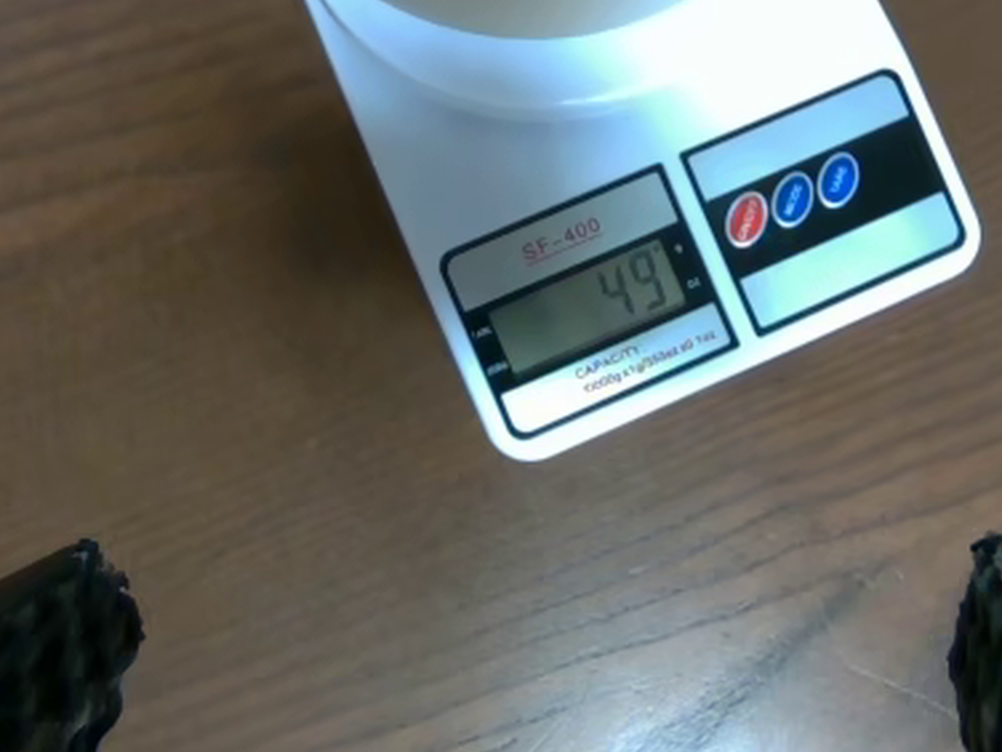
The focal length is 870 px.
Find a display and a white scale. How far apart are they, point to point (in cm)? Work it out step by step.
Display: pixel (624, 292), depth: about 24.1 cm
White scale: pixel (678, 196), depth: about 24.3 cm
Difference across the image: about 3.1 cm
Depth difference = 24.3 - 24.1 = 0.2 cm
Straight-line distance = sqrt(difference across the image^2 + depth difference^2) = sqrt(3.1^2 + 0.2^2) = 3.1 cm
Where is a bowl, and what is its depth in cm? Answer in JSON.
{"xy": [523, 1], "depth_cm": 17.3}
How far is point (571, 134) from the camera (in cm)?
24.3
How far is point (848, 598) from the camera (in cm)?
24.7
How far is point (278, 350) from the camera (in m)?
0.25
